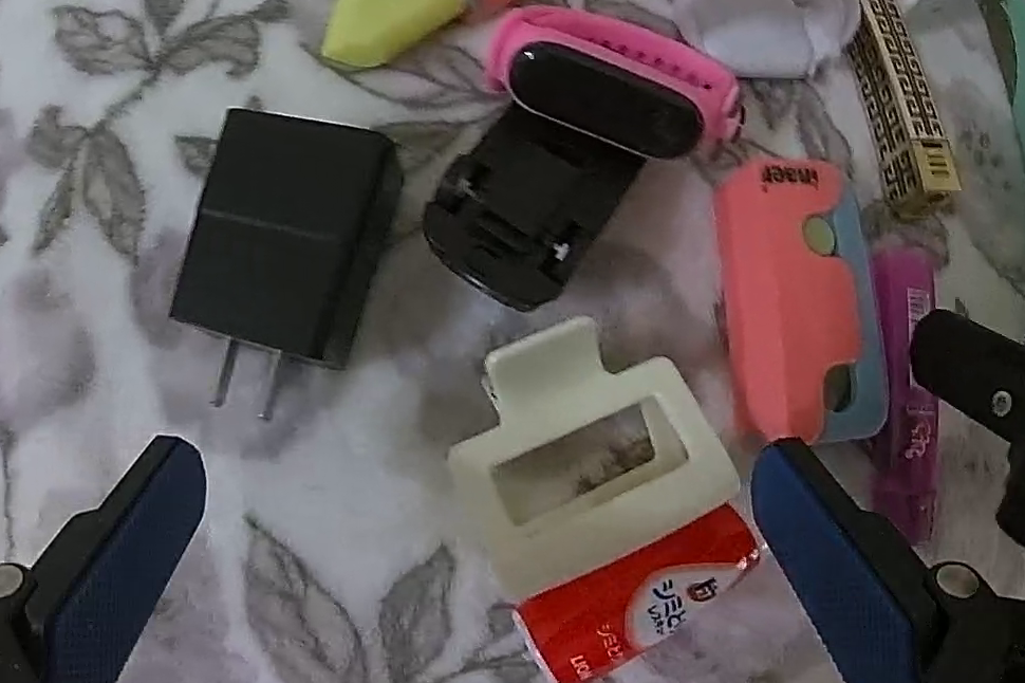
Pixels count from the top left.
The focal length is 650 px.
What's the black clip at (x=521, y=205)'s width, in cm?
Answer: About 3.4 centimetres, judging by the image.
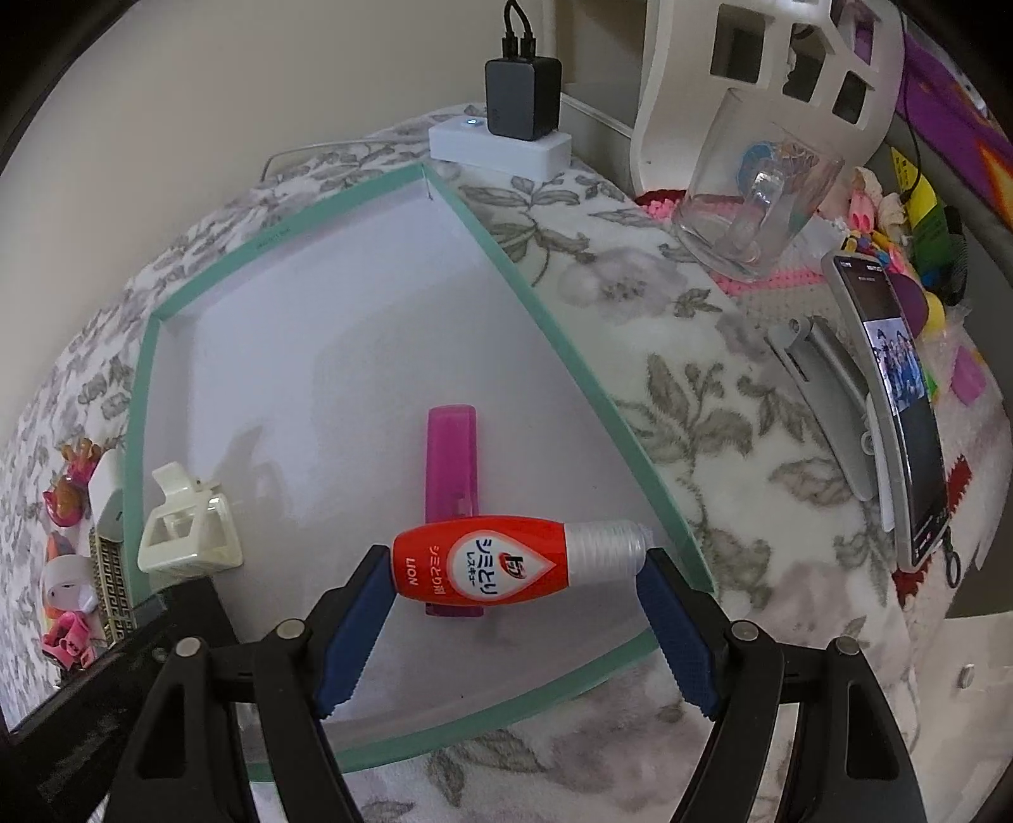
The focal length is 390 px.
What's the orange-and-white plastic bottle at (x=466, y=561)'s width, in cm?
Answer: About 2.5 centimetres, judging by the image.
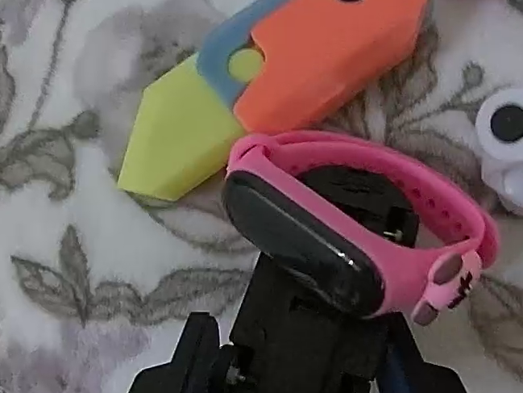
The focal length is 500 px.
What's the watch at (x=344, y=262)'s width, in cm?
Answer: About 6.5 centimetres, judging by the image.
